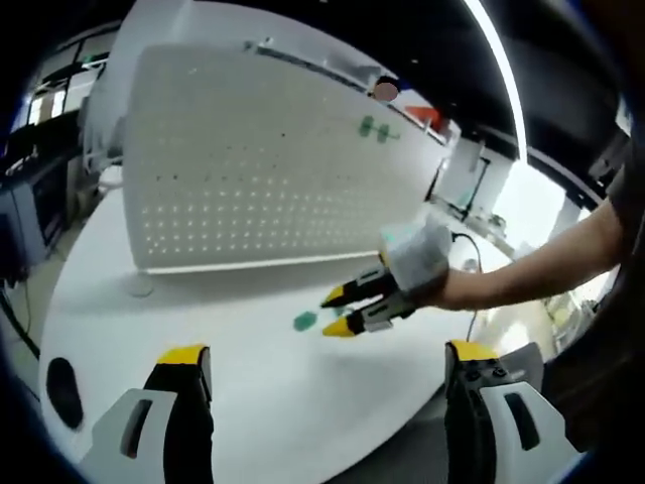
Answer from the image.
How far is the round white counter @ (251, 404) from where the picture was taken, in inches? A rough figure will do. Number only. 8
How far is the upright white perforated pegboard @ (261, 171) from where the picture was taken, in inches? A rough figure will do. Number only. 12
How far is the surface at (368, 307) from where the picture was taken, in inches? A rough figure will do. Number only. 10
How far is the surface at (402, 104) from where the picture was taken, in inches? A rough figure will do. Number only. 125
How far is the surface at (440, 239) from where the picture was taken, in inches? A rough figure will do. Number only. 7
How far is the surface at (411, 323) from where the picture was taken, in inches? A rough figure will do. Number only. 16
